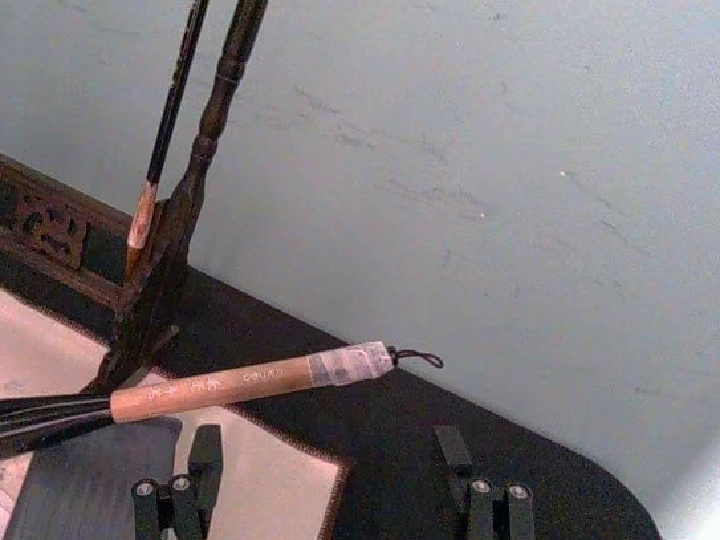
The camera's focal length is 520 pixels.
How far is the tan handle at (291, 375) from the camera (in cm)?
20.7
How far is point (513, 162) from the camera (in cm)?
38.9
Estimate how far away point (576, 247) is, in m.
0.397
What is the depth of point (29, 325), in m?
0.340
